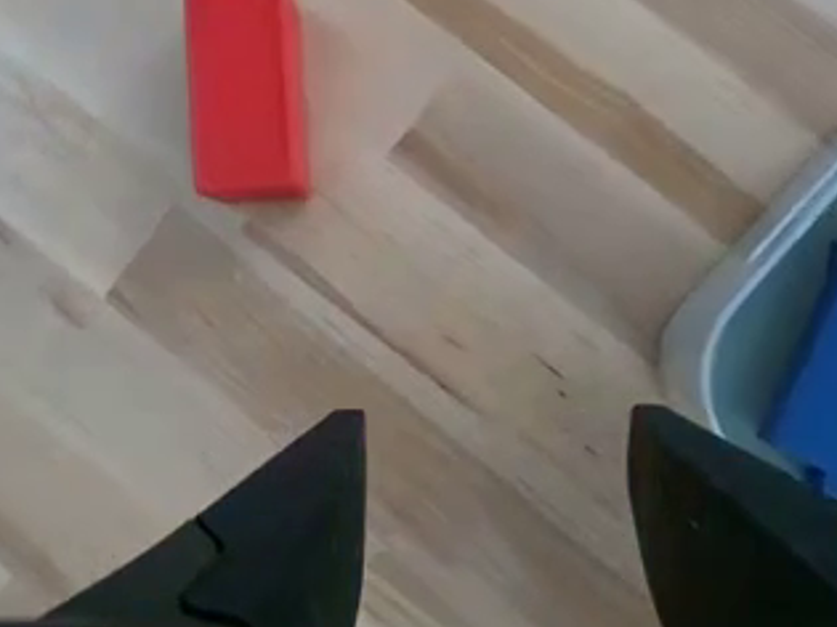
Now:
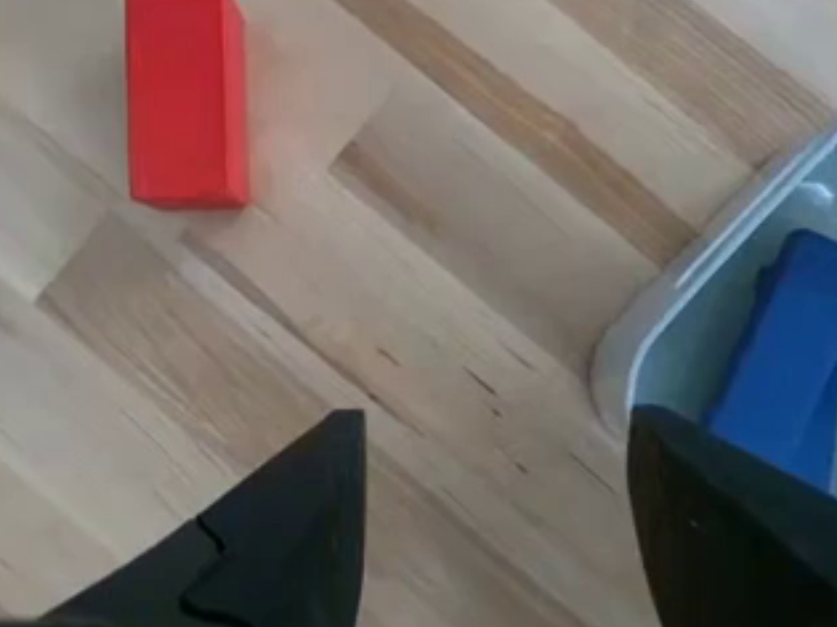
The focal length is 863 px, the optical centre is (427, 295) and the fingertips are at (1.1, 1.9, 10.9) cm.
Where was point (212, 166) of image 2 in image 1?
[274, 158]
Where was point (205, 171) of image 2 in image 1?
[268, 163]
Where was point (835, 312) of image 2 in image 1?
out of view
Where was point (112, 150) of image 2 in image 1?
[175, 145]
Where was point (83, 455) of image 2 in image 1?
[157, 447]
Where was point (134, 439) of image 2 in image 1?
[206, 431]
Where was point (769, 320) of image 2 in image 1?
out of view
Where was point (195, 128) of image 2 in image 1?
[256, 120]
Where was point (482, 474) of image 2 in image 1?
[551, 458]
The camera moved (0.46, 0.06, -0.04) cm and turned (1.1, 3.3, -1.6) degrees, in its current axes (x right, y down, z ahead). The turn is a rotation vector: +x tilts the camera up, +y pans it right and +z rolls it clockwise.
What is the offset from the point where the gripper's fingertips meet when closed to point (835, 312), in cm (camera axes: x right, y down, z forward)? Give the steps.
In image 1: out of view, so can't triangulate
Depth ~ 24.8 cm
Right of the camera = (x - centre x) * depth / focal length = (835 - 427) * 24.8 / 863 = 11.7 cm
Down from the camera = (y - centre y) * depth / focal length = (312 - 295) * 24.8 / 863 = 0.5 cm
From the fingertips = (right, down, depth) - fingertips = (11.7, 0.5, 24.8) - (1.1, 1.9, 10.9) = (10.6, -1.4, 13.9) cm
Would the fingertips close on that exact spot? no
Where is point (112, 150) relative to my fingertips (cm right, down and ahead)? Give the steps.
In image 1: (175, 145)
Lens distortion: small, but the point shifts too little to triangulate reliably
Depth ~ 27.4 cm
Right of the camera = (x - centre x) * depth / focal length = (112 - 427) * 27.4 / 863 = -10.0 cm
Down from the camera = (y - centre y) * depth / focal length = (150 - 295) * 27.4 / 863 = -4.6 cm
From the fingertips = (right, down, depth) - fingertips = (-10.0, -4.6, 27.4) - (1.1, 1.9, 10.9) = (-11.1, -6.5, 16.5) cm
Would the fingertips close on that exact spot? no
